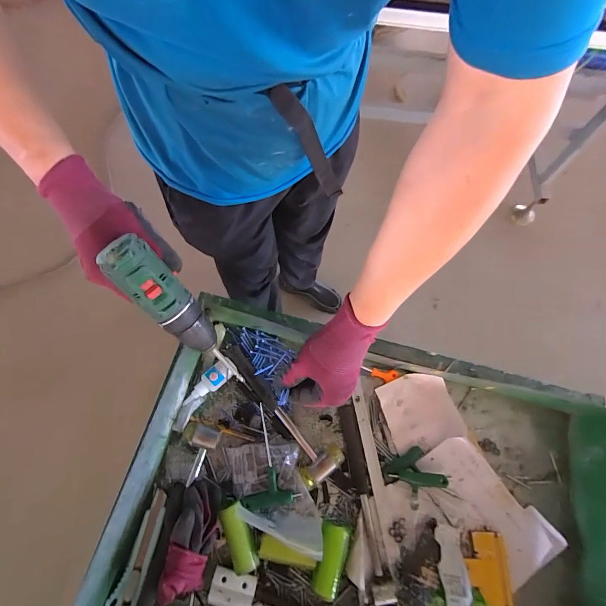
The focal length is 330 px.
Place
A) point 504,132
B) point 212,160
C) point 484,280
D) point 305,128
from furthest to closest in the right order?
point 484,280 → point 212,160 → point 305,128 → point 504,132

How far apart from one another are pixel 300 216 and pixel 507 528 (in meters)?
0.682

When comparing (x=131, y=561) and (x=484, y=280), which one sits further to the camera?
(x=484, y=280)

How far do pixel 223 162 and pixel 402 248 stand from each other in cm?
28.2

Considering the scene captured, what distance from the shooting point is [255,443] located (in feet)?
1.747

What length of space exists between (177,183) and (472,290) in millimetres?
1042

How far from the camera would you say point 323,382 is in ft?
1.304

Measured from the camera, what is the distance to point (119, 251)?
30.8cm

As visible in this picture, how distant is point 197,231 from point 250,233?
0.097 meters

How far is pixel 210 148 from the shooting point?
0.439m

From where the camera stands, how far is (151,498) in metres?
0.494

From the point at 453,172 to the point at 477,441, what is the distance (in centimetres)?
47.5

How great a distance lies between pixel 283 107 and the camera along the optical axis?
1.247 ft

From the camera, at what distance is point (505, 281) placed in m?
1.133

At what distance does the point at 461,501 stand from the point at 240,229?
1.923ft

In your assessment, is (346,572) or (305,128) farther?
(346,572)

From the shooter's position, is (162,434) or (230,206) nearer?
(162,434)

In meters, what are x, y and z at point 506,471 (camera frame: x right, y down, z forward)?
(0.334, 0.277, 0.542)

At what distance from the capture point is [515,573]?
48.8 centimetres

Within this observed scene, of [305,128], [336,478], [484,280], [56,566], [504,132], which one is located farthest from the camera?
[484,280]

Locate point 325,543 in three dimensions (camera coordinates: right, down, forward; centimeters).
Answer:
(3.1, 34.1, 45.9)

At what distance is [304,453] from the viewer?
0.539m

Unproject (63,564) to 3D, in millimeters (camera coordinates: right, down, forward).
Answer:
(-655, 715, 874)
